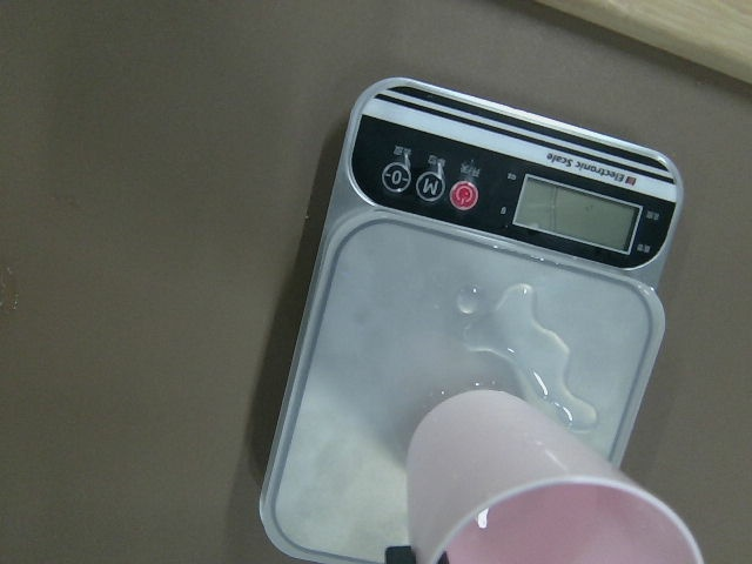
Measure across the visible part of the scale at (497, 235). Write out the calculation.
Physical span ≈ 14.3 cm
Opposite edges: (307, 307), (644, 386)
Span in the image = √((644 − 307)² + (386 − 307)²) = 346 px
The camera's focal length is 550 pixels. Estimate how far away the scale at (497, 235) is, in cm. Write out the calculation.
Distance = focal length × physical span / span in the image = 550 × 14.3 / 346 = 22.7 cm
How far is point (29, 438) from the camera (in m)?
0.243
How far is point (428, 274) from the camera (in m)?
0.212
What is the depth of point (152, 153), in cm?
23.1
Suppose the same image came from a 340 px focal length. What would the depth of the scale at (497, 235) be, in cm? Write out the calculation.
Distance = focal length × physical span / span in the image = 340 × 14.3 / 346 = 14.1 cm
